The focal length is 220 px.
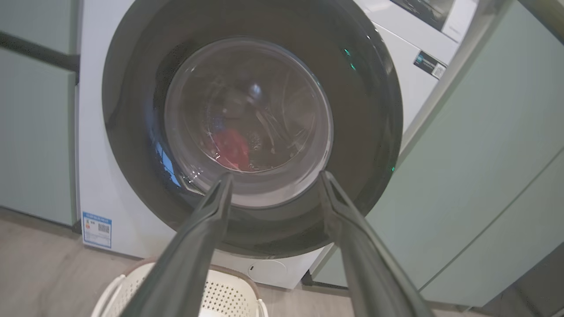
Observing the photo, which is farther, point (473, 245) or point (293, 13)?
point (473, 245)

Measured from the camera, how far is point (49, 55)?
33.5 cm

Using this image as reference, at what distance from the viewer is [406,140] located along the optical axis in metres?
0.45

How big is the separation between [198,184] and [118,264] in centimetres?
36.8

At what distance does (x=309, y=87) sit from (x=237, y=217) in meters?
0.30

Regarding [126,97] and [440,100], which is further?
[440,100]

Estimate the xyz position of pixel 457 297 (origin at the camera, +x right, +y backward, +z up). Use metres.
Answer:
(0.673, -0.786, -0.558)

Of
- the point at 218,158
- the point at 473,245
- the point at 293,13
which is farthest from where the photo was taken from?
the point at 473,245

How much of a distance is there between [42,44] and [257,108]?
361 millimetres

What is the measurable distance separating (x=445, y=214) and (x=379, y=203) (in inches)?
8.11

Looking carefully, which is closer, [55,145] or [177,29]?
[177,29]

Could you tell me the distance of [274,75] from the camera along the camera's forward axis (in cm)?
38.0

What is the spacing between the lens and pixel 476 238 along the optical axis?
627 mm

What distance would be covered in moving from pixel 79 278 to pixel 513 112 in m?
1.07

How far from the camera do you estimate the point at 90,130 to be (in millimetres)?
394

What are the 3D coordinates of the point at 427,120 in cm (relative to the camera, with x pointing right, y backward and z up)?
(29.6, -43.1, 6.4)

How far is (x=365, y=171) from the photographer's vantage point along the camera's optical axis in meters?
0.36

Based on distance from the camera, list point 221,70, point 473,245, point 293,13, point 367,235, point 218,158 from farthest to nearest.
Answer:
point 473,245, point 218,158, point 221,70, point 293,13, point 367,235

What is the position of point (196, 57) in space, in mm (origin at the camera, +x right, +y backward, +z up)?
(-139, -353, 157)

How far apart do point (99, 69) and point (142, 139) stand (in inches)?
5.14

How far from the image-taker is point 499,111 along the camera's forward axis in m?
0.44

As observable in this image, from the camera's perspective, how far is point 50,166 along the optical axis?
42.9 cm

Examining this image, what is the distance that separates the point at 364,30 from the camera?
282 mm
